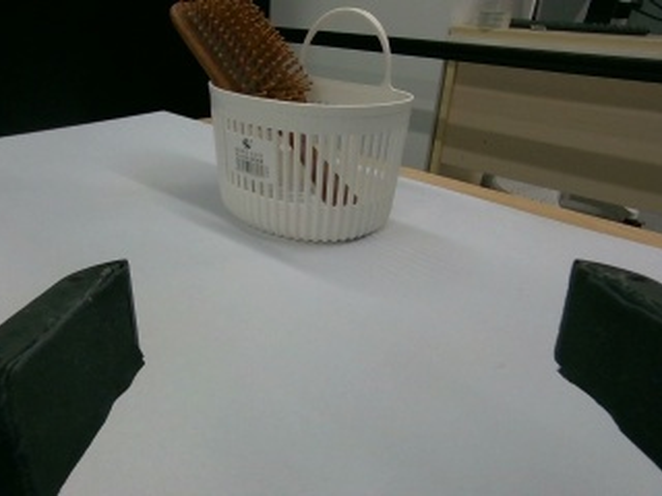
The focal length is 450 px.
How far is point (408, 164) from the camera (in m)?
1.571
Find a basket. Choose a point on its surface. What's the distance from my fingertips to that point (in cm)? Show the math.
Where the fingertips would meet: pixel (340, 282), depth ~ 11.2 cm
Basket: pixel (307, 156), depth ~ 30.1 cm
Ahead = object depth - fingertip depth = 30.1 - 11.2 = 18.9 cm
Right of the fingertips ~ -0.7 cm
Down from the fingertips ~ -7.1 cm
Total distance = sqrt(ahead**2 + right**2 + down**2) = sqrt(18.9**2 + (-0.7)**2 + (-7.1)**2) = 20.2 cm
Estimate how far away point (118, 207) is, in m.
0.379
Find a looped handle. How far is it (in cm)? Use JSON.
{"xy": [387, 79], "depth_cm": 34.8}
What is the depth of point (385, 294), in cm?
28.4
